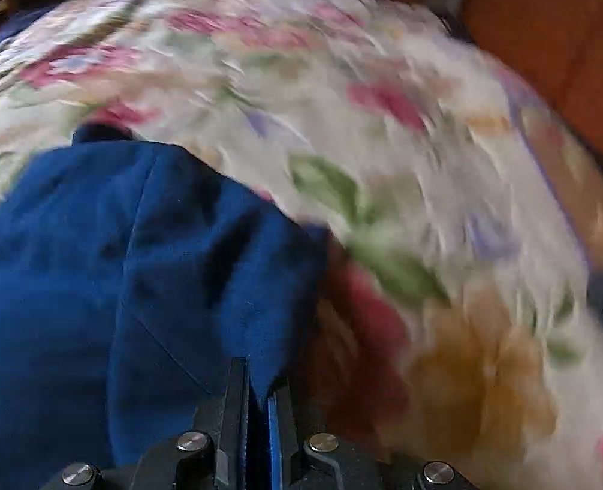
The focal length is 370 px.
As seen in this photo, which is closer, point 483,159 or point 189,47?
point 483,159

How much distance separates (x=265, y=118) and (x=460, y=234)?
0.221 metres

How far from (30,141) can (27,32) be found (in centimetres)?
63.0

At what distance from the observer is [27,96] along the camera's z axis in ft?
1.191

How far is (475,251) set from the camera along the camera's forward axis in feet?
0.949

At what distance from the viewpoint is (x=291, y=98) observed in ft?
1.340

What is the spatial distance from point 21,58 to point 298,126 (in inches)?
20.94

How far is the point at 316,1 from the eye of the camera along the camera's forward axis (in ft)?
3.047

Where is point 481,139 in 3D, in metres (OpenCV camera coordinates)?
(0.238, -0.140, 0.436)

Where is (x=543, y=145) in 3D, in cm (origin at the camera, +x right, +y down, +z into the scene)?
(34.1, -14.3, 42.6)

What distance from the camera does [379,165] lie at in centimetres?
33.7

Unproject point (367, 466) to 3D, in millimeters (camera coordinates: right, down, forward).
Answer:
(15, 44, 65)

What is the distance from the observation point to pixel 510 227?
1.056ft

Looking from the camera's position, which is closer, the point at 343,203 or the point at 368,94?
the point at 343,203

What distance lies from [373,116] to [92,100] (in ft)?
1.074

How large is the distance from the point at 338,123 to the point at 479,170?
0.166 metres

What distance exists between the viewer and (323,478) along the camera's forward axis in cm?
6.6

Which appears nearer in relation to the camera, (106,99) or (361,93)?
(106,99)

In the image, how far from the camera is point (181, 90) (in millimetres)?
396

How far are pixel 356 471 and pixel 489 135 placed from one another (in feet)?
1.605

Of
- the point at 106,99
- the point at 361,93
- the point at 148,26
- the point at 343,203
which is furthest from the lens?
the point at 148,26

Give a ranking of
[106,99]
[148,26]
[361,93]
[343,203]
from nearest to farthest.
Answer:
[343,203]
[106,99]
[361,93]
[148,26]

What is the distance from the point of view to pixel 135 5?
71.3 centimetres
